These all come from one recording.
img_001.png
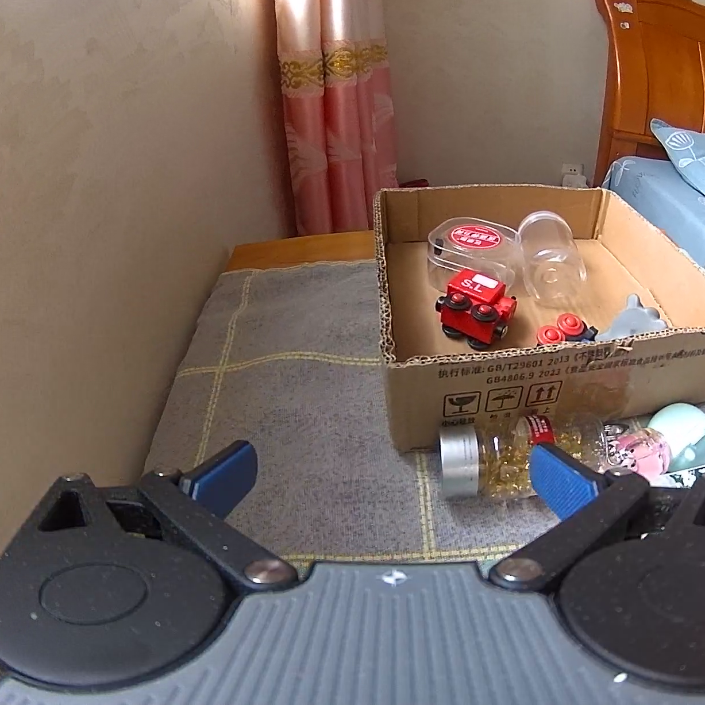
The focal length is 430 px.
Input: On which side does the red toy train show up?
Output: right
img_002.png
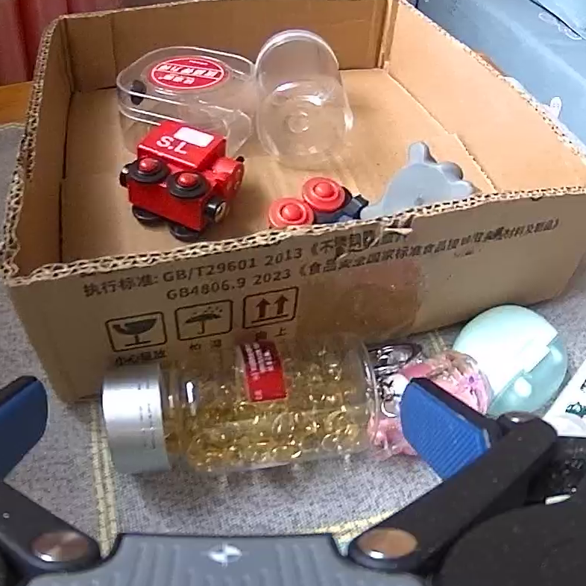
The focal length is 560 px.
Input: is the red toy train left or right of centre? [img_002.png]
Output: left
